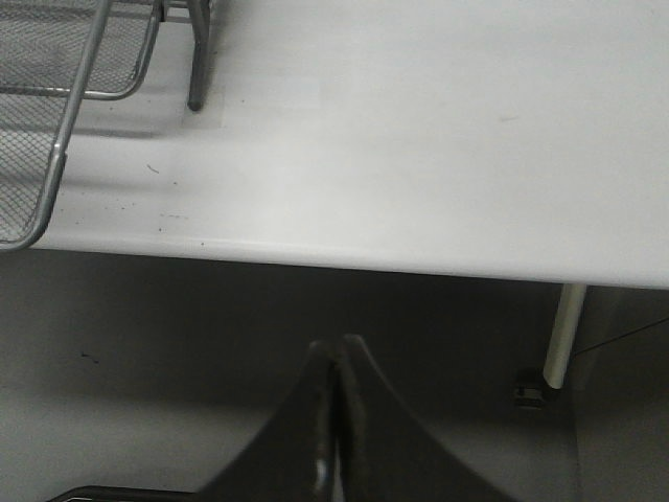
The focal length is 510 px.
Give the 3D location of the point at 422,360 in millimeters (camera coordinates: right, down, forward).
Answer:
(179, 237, 1006)

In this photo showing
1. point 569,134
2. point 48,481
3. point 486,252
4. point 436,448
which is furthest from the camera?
point 48,481

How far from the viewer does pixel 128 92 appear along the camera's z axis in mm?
359

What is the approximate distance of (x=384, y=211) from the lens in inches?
14.78

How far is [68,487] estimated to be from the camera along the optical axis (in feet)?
3.04

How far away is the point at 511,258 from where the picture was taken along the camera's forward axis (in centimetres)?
36.3

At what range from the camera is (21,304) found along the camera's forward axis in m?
1.02

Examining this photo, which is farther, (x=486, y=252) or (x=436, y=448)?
(x=486, y=252)

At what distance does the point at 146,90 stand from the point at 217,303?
2.189 feet

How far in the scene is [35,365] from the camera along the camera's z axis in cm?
101.4

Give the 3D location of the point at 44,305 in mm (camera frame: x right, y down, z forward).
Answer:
(-571, 133, 1033)

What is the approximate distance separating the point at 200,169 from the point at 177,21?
144 mm

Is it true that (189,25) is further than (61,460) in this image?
No

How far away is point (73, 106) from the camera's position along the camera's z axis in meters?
0.26

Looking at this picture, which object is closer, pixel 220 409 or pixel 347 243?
pixel 347 243

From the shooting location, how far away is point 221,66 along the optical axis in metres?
0.42

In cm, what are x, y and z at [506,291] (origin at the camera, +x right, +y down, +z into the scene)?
(32.4, 9.7, 95.4)

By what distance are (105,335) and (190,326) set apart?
0.553 feet

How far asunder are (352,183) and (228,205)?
0.09 meters

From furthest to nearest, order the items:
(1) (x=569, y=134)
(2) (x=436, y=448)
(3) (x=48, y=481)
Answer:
(3) (x=48, y=481), (1) (x=569, y=134), (2) (x=436, y=448)

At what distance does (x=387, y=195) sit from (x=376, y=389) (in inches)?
11.80

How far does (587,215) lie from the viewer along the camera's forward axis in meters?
0.38

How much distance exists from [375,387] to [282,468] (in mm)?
26
